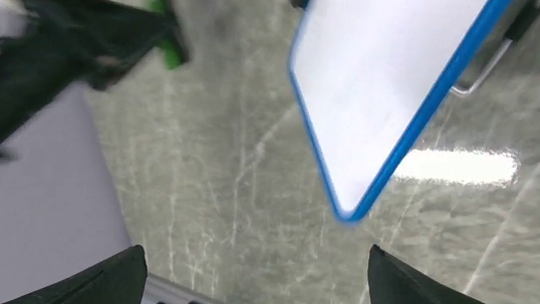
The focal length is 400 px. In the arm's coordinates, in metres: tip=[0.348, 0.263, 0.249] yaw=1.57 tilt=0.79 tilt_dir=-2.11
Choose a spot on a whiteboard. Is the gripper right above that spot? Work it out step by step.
Whiteboard: at (384, 40)
Where the gripper would land: (363, 187)
Error right in the picture: about -0.014 m, after correcting for the viewing angle (in raw pixels, the point is right of the landing spot)
Error up in the picture: about 0.067 m
Picture right, in the arm's axes = (cos(yaw), sin(yaw)) = (cos(1.57), sin(1.57)) = (0.001, 1.000)
Picture up, in the arm's axes = (-sin(yaw), cos(yaw)) = (-1.000, 0.001)
Move = error right * picture right + error up * picture up = -0.014 * (0.001, 1.000) + 0.067 * (-1.000, 0.001) = (-0.067, -0.014) m
Target = tip + move = (0.348, 0.263) + (-0.067, -0.014) = (0.281, 0.249) m
Distance to move = sqrt((-0.067)^2 + (-0.014)^2) = 0.068 m
Lined up (within 0.02 m)? 0.068 >= 0.02, so no
